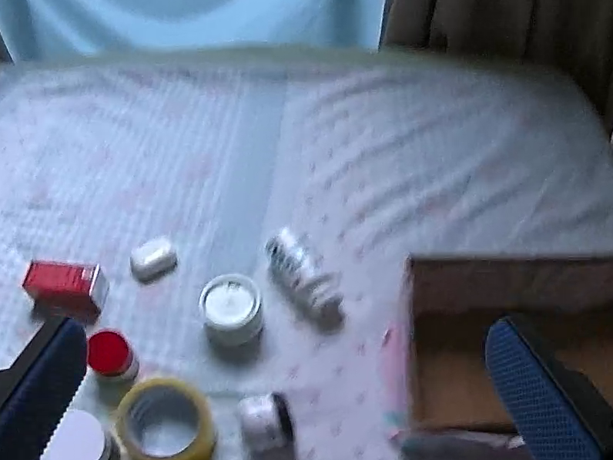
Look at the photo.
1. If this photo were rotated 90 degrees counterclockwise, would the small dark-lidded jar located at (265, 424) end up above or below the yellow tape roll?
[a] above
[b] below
a
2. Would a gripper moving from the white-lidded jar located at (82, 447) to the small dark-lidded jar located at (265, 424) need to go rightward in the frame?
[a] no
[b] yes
b
